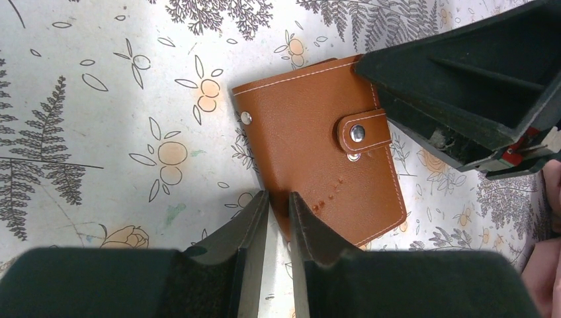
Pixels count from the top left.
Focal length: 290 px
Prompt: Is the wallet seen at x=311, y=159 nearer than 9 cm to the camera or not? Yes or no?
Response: No.

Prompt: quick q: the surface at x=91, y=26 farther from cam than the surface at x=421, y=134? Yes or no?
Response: No.

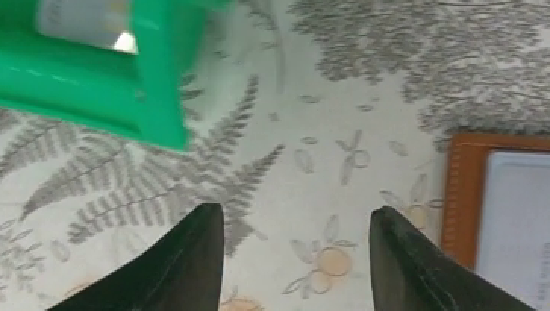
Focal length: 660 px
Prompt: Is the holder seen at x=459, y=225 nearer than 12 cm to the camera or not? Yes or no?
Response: No.

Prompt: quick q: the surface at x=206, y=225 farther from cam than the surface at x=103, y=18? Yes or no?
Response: No.

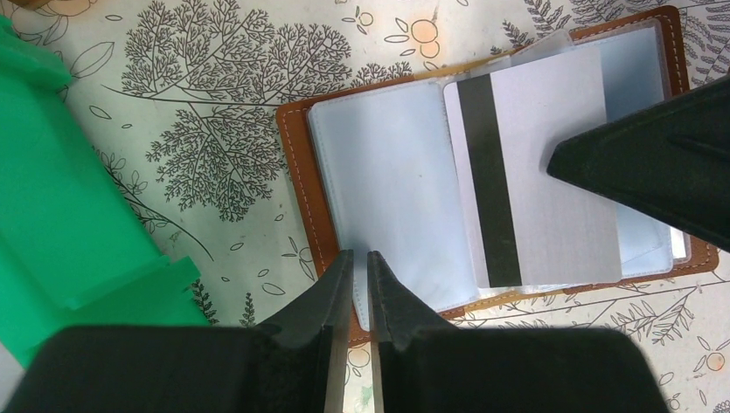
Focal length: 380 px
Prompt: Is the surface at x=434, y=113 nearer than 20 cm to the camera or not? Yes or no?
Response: Yes.

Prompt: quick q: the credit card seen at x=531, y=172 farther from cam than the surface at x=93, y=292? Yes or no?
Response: Yes.

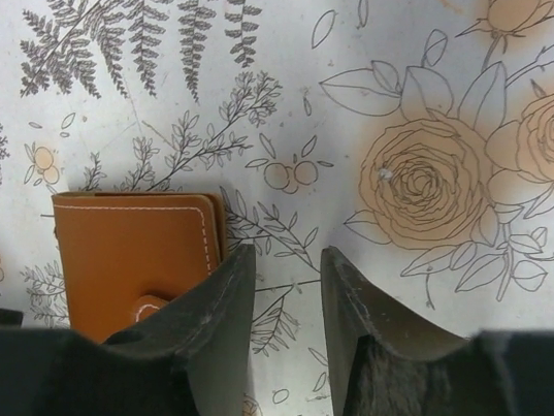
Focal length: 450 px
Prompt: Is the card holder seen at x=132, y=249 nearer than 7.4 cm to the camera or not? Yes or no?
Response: No.

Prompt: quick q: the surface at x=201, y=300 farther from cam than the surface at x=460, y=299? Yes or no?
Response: No.

